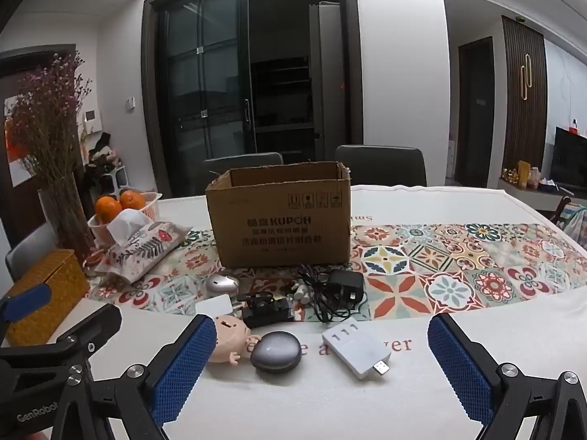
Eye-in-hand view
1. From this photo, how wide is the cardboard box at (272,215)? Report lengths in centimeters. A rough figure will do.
It measures about 22 centimeters.
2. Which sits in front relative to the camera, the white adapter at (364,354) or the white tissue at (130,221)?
Pretty sure it's the white adapter.
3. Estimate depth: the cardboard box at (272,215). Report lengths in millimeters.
The depth is 390 millimeters.
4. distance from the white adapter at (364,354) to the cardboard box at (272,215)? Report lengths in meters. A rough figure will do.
Approximately 0.24 meters.
